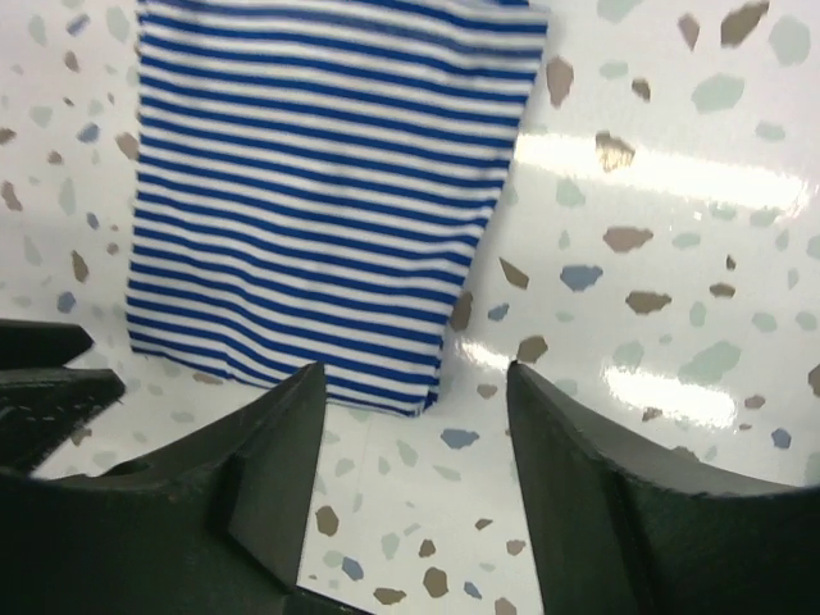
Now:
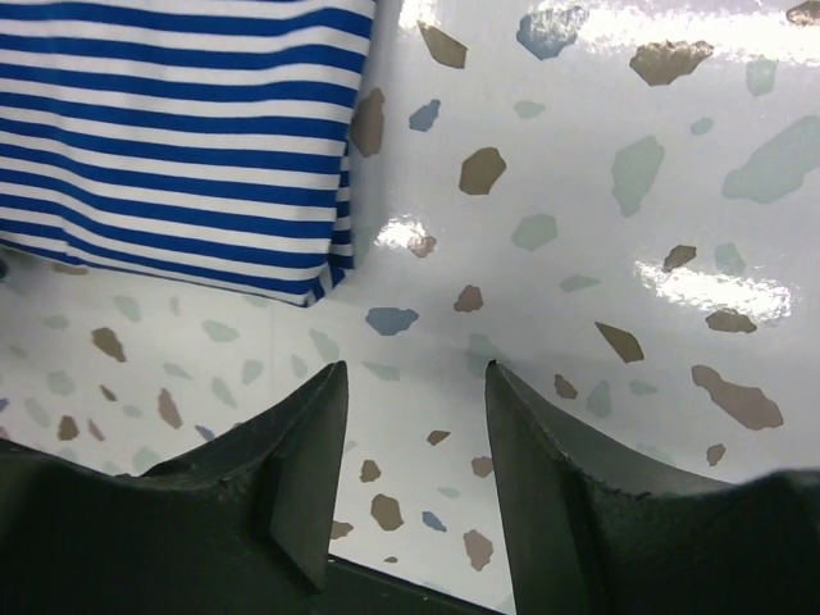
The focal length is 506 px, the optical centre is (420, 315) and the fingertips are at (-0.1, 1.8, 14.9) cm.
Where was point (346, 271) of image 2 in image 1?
[434, 402]
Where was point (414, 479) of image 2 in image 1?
[461, 556]
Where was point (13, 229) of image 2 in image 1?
[188, 350]
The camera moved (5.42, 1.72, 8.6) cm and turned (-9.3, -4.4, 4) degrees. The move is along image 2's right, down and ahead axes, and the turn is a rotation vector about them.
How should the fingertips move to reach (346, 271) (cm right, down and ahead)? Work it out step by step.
In image 1: (434, 402)
Lens distortion: small
Corrected for the turn = (434, 402) rotated by (9.3, 4.4, -4) degrees = (476, 317)
Shift in x = 476 - 346 = 130 px
Pixels from centre = 476 - 420 = 56 px
Depth = (focal length · move right - pixels from centre · move ahead) / shift = (506 · 5.42 - 56 · 8.6) / 130 = (2742.52 - 481.6) / 130 = 2260.92 / 130 = 17.4 cm
Right of the camera = (x - centre x) · depth / focal length = (346 - 420) · 17.4 / 506 = -2.5 cm
Down from the camera = (y - centre y) · depth / focal length = (271 - 315) · 17.4 / 506 = -1.5 cm
From the fingertips = (right, down, depth) - fingertips = (-2.5, -1.5, 17.4) - (-0.1, 1.8, 14.9) = (-2.4, -3.3, 2.5) cm
Would the fingertips close on that exact spot? no
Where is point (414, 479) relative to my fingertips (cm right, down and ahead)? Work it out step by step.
In image 1: (461, 556)
Lens distortion: small
Corrected for the turn = (461, 556) rotated by (9.3, 4.4, -4) degrees = (510, 459)
Shift in x = 510 - 414 = 96 px
Pixels from centre = 510 - 420 = 90 px
Depth = (focal length · move right - pixels from centre · move ahead) / shift = (506 · 5.42 - 90 · 8.6) / 96 = (2742.52 - 774) / 96 = 1968.52 / 96 = 20.5 cm
Right of the camera = (x - centre x) · depth / focal length = (414 - 420) · 20.5 / 506 = -0.2 cm
Down from the camera = (y - centre y) · depth / focal length = (479 - 315) · 20.5 / 506 = 6.6 cm
From the fingertips = (right, down, depth) - fingertips = (-0.2, 6.6, 20.5) - (-0.1, 1.8, 14.9) = (-0.1, 4.8, 5.6) cm
Would the fingertips close on that exact spot? no
